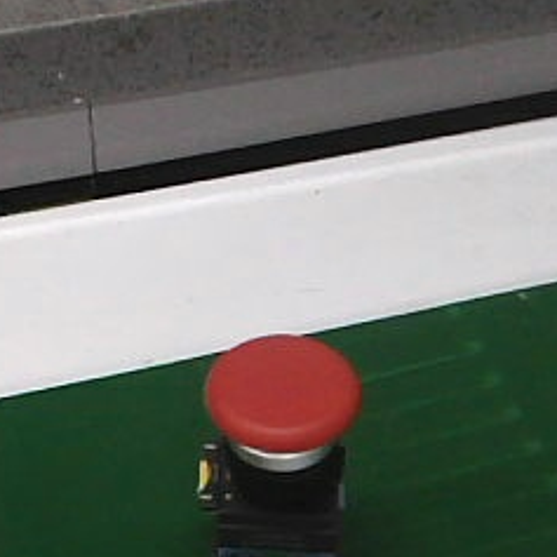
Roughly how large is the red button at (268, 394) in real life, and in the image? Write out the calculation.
Actual size: about 3.7 cm
Endpoints: (205, 394), (360, 394)
Size in pixels = 360 - 205 = 155 px
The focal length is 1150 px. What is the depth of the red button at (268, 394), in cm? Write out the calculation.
Depth = focal length * actual size / size in pixels = 1150 * 3.7 / 155 = 27.5 cm
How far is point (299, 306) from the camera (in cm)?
50.6
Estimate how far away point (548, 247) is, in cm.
51.6
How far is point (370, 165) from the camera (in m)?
0.56
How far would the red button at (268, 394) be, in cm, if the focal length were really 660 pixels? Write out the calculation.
Depth = focal length * actual size / size in pixels = 660 * 3.7 / 155 = 15.8 cm
